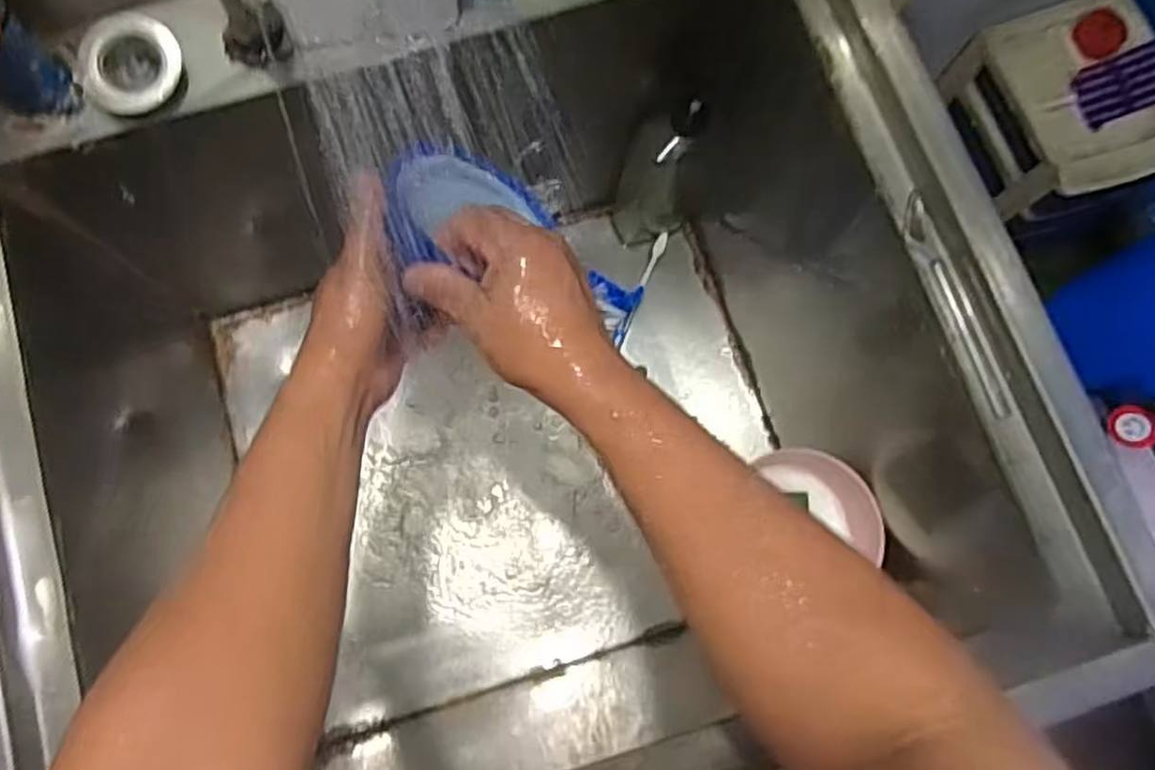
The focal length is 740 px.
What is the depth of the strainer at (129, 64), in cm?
55.0
